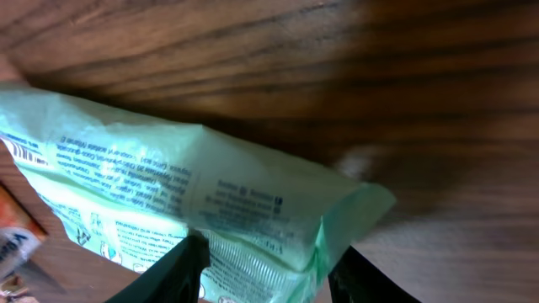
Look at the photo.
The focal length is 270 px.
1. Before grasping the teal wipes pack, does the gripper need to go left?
yes
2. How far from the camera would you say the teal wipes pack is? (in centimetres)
Relative to the camera, the teal wipes pack sits at a depth of 8.5 centimeters.
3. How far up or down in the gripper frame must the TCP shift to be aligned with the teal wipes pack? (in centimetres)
In the wrist view, the vertical jog that puts the tool tip in line with the teal wipes pack is 2.9 centimeters up.
